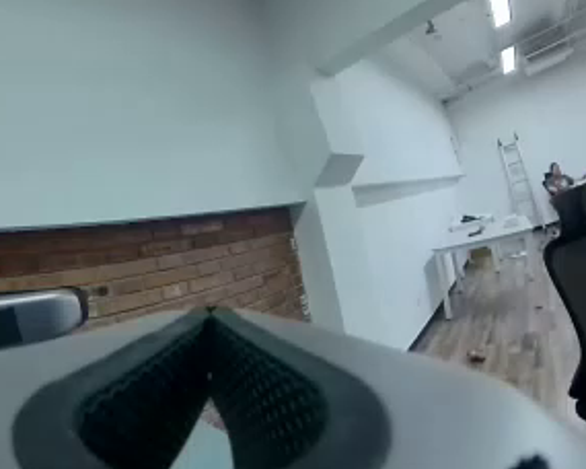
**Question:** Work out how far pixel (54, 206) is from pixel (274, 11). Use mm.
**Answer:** 1892

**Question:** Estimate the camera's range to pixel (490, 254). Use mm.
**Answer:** 5830

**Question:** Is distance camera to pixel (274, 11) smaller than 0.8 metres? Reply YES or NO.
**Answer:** NO

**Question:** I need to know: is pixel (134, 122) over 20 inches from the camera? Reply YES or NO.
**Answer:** YES

